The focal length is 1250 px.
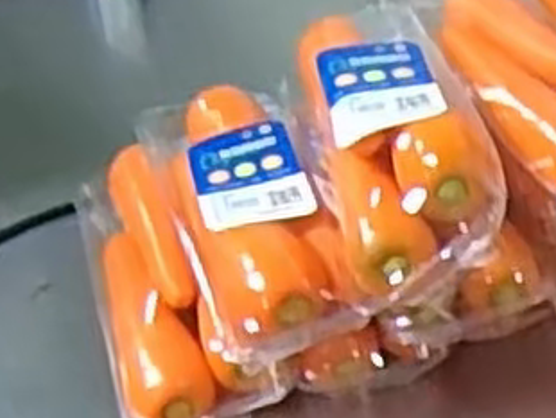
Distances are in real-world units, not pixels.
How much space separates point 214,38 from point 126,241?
0.350 metres

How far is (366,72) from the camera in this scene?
2.236ft

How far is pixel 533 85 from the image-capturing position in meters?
0.695

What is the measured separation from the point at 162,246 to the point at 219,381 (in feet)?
0.313

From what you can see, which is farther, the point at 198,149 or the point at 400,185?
the point at 198,149

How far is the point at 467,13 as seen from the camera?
78.1 centimetres

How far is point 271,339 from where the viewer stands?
0.640 meters

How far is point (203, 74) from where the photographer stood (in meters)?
1.044

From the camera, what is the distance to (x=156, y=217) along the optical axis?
75.0 centimetres

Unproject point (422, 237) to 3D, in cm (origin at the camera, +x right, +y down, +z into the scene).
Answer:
(7.1, 1.4, 60.9)

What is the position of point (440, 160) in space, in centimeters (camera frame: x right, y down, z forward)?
(7.9, -2.4, 60.8)

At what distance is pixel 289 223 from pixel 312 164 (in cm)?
4.7

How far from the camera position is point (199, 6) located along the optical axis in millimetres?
1096

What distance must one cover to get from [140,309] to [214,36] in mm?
411

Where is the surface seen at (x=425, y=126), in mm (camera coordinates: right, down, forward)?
(74, -41, 621)

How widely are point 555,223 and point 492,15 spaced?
170 millimetres

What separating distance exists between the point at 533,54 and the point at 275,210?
179 mm

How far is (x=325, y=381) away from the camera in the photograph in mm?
689

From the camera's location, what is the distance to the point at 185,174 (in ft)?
2.400
